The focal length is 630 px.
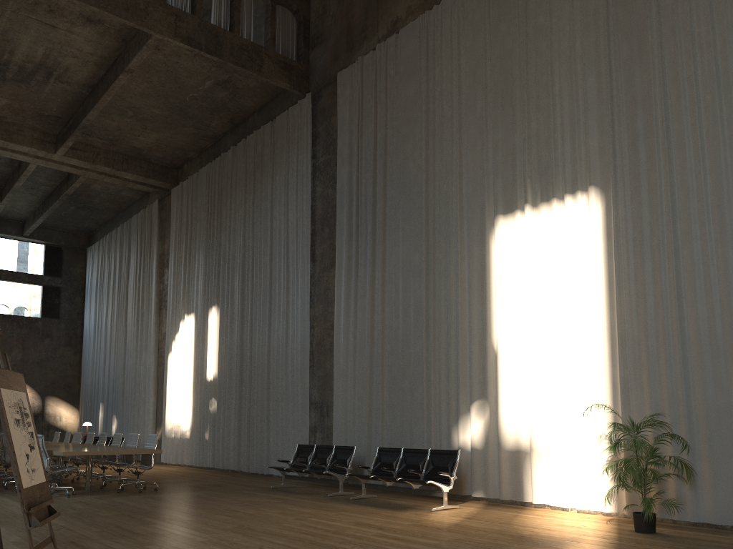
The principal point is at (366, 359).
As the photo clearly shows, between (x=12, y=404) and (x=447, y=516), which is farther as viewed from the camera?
(x=447, y=516)

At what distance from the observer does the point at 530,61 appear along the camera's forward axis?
31.5 feet

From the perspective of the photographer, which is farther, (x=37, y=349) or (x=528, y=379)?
(x=37, y=349)

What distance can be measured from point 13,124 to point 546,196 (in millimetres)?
15169

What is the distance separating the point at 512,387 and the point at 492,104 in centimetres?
454

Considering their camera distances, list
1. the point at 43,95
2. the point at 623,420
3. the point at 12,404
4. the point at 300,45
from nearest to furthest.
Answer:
the point at 12,404, the point at 623,420, the point at 300,45, the point at 43,95

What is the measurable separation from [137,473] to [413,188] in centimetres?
712

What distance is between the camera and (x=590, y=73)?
344 inches

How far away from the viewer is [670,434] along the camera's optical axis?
22.7 feet

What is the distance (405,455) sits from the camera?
391 inches

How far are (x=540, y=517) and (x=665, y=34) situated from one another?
637 cm

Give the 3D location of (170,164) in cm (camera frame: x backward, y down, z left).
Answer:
(-1977, -613, 615)

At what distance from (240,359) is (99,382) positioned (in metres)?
11.0

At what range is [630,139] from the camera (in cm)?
825

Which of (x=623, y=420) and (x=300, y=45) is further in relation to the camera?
(x=300, y=45)

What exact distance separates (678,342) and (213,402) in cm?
1210

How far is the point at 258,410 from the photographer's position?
1498 centimetres

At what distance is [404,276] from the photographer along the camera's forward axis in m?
11.3

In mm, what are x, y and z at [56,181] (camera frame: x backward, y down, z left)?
(-21190, -5988, 10453)

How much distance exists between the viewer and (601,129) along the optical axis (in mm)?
8582

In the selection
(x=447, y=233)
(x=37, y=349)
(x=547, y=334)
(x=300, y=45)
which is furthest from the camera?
(x=37, y=349)

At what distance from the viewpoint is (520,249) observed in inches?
373

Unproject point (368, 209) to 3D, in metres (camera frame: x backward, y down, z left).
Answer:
(-12.38, -2.95, -0.04)
